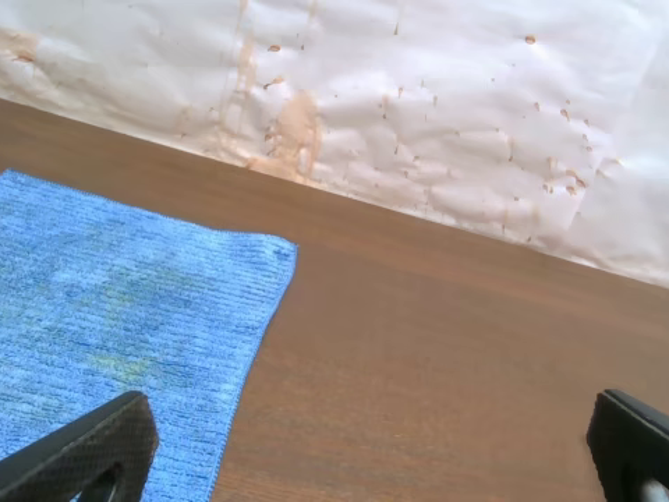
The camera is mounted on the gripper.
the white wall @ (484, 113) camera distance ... 0.550 meters
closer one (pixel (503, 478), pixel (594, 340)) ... Pixel (503, 478)
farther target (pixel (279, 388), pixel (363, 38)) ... Pixel (363, 38)
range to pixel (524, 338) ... 0.431 meters
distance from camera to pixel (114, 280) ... 0.364 meters
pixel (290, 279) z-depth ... 0.424 meters
